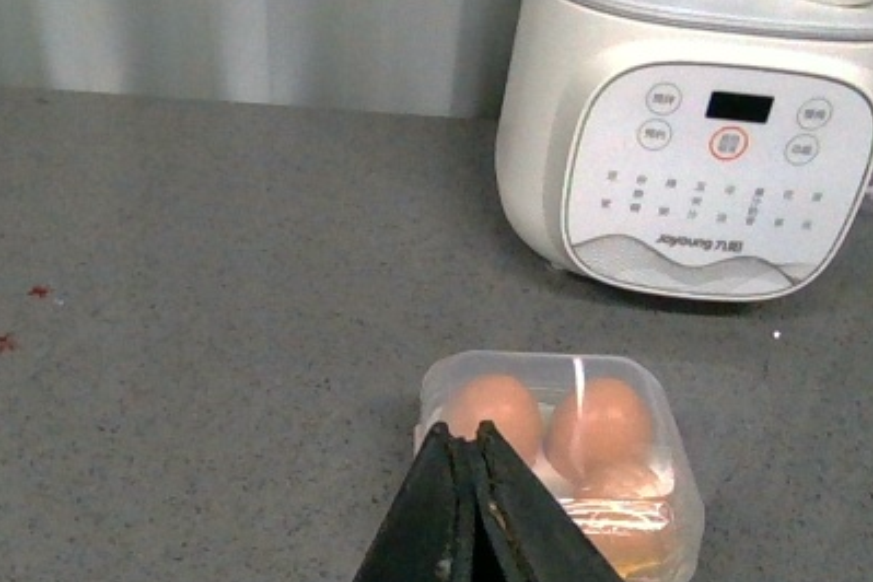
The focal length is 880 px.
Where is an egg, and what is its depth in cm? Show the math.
Position in the image: (495, 399)
Opposite edges: (453, 395), (543, 429)
Size in pixels = √((543 - 453)² + (429 - 395)²) = 96 px
Physical size ≈ 3.9 cm
Distance = focal length × physical size / size in pixels = 880 × 3.9 / 96 = 35.8 cm
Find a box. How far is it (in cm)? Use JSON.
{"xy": [637, 508], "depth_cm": 29.8}
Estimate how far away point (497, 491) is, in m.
0.084
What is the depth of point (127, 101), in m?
0.745
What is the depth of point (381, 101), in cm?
73.1
